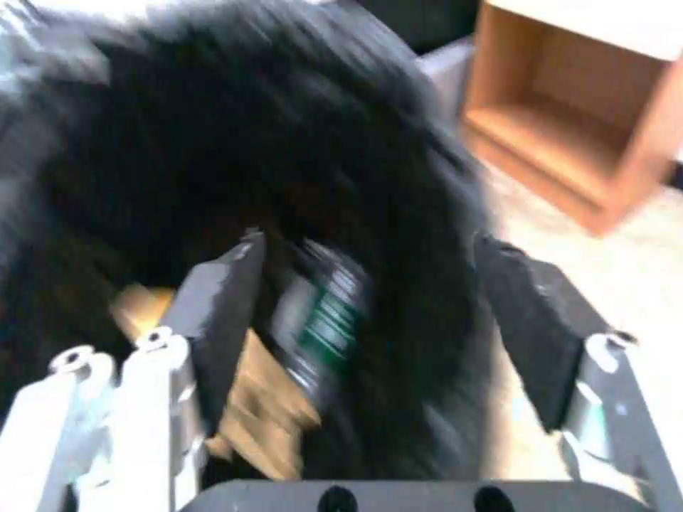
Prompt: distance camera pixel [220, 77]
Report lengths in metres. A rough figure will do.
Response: 0.21 metres.

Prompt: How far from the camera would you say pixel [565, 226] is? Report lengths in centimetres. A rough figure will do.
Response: 76 centimetres.

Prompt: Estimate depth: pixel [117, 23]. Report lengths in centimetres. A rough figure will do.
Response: 18 centimetres.

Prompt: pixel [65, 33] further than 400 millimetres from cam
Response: Nope.

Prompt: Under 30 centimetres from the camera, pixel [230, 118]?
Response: Yep.

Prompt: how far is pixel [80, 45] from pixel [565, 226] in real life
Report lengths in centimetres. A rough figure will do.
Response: 86 centimetres.

